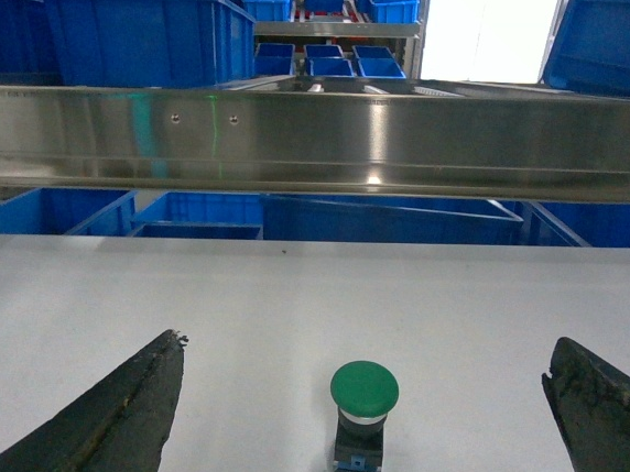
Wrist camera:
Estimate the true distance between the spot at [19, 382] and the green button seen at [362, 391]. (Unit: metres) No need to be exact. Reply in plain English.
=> The direct distance between the spot at [19, 382] and the green button seen at [362, 391] works out to 0.27 m.
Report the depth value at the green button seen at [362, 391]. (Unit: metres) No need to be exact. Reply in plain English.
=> The green button seen at [362, 391] has a depth from the camera of 0.24 m.
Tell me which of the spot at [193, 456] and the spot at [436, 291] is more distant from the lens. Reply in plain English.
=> Of the two, the spot at [193, 456] and the spot at [436, 291], the farther is the spot at [436, 291].
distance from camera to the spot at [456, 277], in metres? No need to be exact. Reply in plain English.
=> The spot at [456, 277] sits 0.47 m from the camera.
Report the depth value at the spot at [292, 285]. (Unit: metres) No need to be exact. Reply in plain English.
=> Judging by eye, the spot at [292, 285] is 0.45 m from the camera.
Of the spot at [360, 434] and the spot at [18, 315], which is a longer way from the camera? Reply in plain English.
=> Of the spot at [360, 434] and the spot at [18, 315], the more remote from the camera is the spot at [18, 315].
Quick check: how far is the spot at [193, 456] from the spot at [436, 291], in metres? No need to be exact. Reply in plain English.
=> A straight line from the spot at [193, 456] to the spot at [436, 291] would be 0.27 m long.
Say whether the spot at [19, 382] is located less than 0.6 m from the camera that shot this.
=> Yep.
